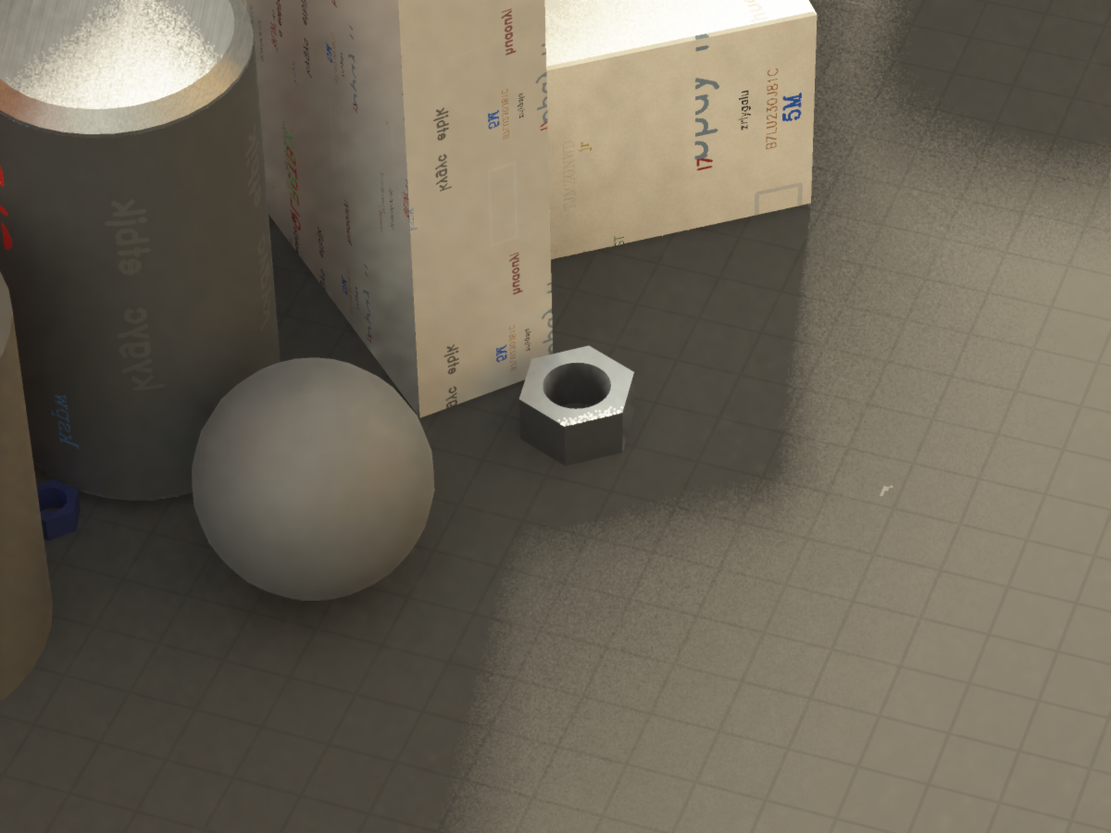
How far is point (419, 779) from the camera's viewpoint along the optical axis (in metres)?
0.978

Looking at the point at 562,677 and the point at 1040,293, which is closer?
the point at 562,677

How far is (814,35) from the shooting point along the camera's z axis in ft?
3.555

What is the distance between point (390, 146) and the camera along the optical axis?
1015mm

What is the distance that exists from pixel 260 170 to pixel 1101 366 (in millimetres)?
221

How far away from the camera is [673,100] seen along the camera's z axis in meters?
1.084

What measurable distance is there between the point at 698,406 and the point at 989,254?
0.094m

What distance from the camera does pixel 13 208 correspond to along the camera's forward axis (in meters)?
0.988

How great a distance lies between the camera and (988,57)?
45.90 inches

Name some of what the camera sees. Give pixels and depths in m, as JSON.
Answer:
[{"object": "ball", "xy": [313, 478], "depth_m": 0.981}]

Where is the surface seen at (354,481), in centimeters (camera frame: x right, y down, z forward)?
(-4.6, 1.5, 98.3)

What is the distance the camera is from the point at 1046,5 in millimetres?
1182

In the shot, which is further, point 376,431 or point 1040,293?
point 1040,293

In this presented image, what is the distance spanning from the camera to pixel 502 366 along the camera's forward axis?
3.500 feet

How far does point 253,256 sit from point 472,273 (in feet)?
0.193

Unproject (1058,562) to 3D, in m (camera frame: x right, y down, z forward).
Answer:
(0.120, 0.035, 1.025)

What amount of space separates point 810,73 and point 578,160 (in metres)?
0.063
